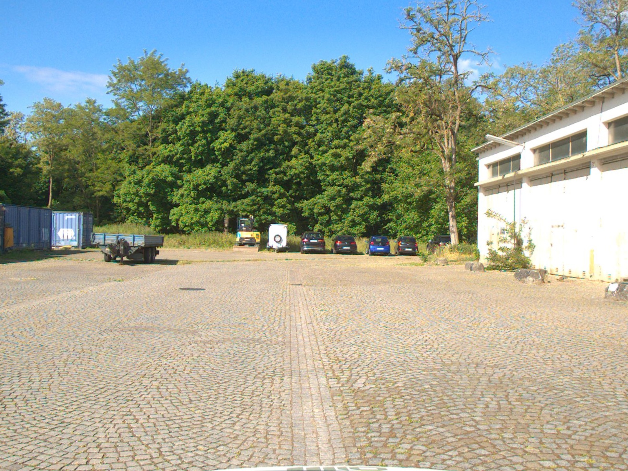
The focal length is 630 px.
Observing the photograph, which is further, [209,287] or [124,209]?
[124,209]

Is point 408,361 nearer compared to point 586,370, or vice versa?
point 586,370

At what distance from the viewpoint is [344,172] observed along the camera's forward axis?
61290 mm

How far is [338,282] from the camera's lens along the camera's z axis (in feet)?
71.7

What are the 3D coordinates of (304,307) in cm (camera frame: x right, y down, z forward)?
(-21, 154, 1417)

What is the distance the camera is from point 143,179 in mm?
59964

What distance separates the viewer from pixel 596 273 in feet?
66.7

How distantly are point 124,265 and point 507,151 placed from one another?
18.6 metres

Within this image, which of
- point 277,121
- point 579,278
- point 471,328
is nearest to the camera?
point 471,328

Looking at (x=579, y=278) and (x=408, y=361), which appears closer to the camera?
(x=408, y=361)

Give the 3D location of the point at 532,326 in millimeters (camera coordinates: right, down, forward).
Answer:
(3622, 1436, 10606)

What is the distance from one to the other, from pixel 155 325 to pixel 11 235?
84.3 ft

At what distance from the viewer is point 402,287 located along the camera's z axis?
62.6 feet

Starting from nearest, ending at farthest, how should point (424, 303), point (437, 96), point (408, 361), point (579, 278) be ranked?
point (408, 361) < point (424, 303) < point (579, 278) < point (437, 96)

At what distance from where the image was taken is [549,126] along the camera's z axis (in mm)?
24058

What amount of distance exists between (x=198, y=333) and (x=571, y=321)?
6425 mm

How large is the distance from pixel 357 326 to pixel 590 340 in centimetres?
365

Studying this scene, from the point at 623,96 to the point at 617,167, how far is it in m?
2.04

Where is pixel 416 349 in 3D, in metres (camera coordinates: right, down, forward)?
(1.38, 1.46, 8.56)

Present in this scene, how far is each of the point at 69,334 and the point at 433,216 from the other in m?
50.6

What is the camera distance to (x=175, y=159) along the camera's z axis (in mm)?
61728

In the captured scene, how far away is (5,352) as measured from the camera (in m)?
7.88

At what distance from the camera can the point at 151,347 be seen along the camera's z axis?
8543mm
